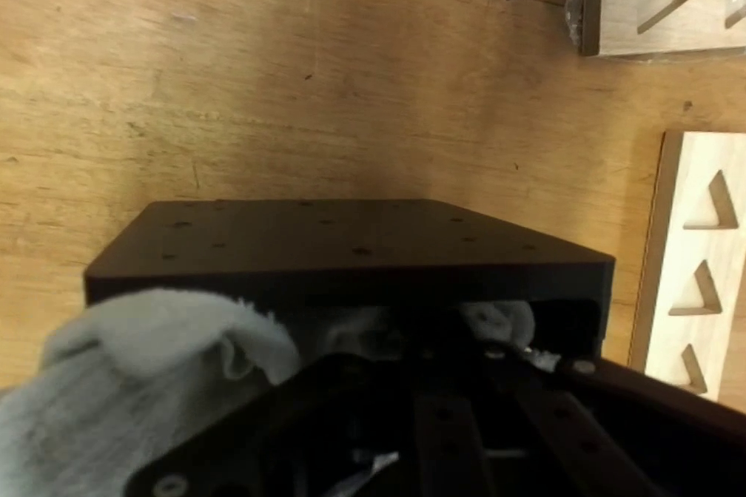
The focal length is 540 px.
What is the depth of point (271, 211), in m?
0.22
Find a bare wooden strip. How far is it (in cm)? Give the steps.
Location: (705, 259)
Endpoints: (647, 251), (743, 268)
Apparent span = √((743 − 647)² + (268 − 251)²) = 97 px
Real span ≈ 5.7 cm
Distance = focal length × real span ÷ apparent span = 540 × 5.7 ÷ 97 = 31.7 cm
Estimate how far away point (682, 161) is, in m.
0.28
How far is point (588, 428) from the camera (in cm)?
9.4
